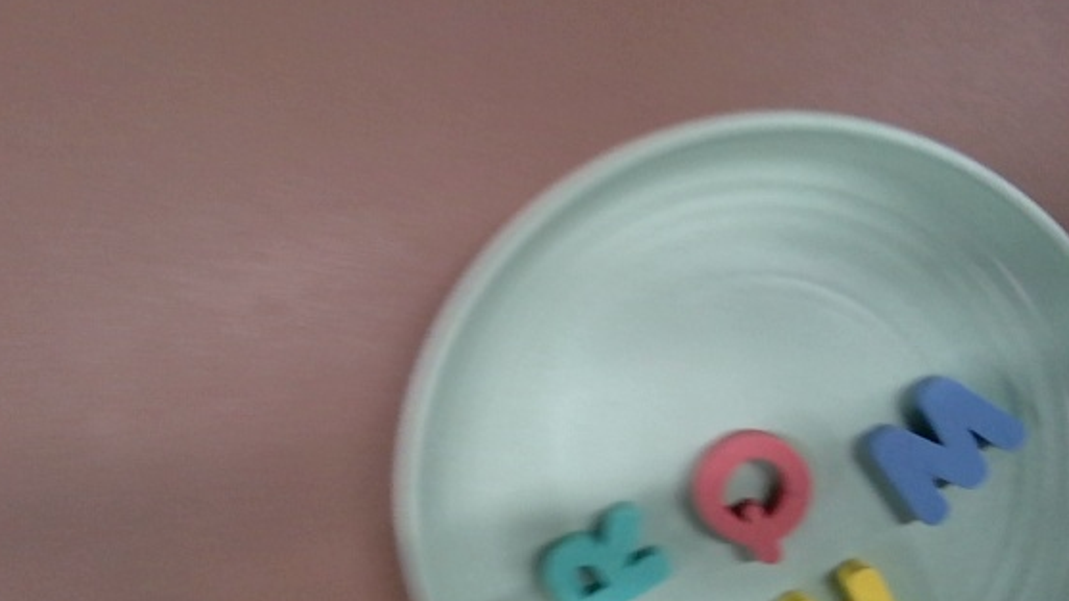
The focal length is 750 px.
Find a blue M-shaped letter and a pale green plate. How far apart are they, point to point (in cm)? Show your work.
Blue M-shaped letter: at (918, 463), depth ≈ 21.2 cm
Pale green plate: at (768, 271), depth ≈ 21.4 cm
Offset across the image ≈ 7.0 cm
Depth offset = 21.4 - 21.2 = 0.2 cm
Straight-line distance = sqrt(offset across the image^2 + depth offset^2) = sqrt(7.0^2 + 0.2^2) = 7.0 cm
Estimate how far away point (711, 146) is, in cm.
19.0
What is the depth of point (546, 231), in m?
0.20
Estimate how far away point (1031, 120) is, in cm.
21.1
